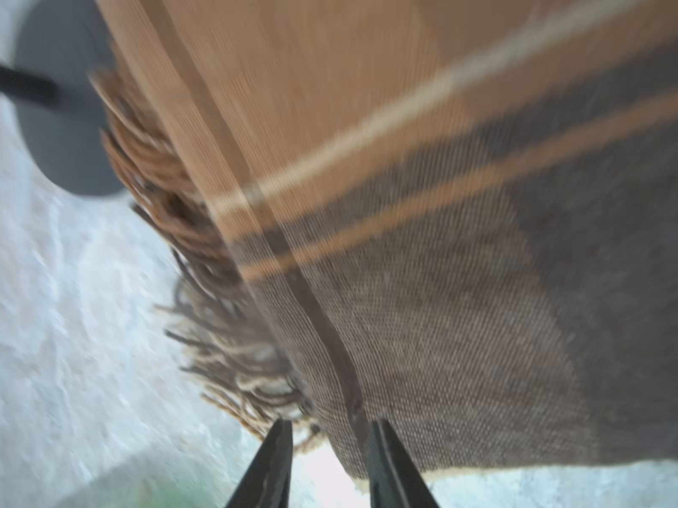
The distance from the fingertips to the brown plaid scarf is 9.8 centimeters.
